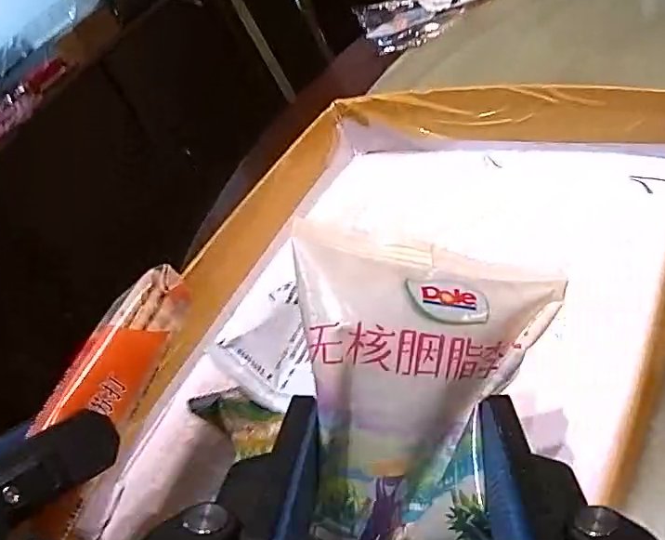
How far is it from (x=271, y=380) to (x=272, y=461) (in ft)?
0.50

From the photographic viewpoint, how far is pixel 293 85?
1.70m

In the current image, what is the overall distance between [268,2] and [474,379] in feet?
5.42

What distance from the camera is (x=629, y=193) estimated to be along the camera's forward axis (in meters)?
0.25

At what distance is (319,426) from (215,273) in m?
0.22

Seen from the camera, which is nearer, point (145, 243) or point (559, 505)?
point (559, 505)

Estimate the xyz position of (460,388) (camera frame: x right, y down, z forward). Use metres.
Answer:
(0.026, 0.025, 0.116)

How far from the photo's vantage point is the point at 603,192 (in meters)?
0.26

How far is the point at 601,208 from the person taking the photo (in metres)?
0.25

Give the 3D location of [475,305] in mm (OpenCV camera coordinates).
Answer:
(30, 7, 117)

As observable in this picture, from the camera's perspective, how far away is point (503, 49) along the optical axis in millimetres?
459

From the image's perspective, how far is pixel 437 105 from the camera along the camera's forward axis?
328mm

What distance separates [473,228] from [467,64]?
0.24m

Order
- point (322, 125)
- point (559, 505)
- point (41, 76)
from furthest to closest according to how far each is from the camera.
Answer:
1. point (41, 76)
2. point (322, 125)
3. point (559, 505)

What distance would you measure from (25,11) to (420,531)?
137.5 centimetres

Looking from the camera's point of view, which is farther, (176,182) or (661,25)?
(176,182)

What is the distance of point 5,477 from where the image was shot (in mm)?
130

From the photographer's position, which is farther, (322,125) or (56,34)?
(56,34)

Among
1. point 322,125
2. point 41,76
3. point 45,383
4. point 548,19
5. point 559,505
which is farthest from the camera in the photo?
point 41,76

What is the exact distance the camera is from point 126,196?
114.7 cm

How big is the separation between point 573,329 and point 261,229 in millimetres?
191

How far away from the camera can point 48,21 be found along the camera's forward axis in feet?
3.72

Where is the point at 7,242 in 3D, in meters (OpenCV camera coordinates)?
(-0.588, -0.049, 0.910)
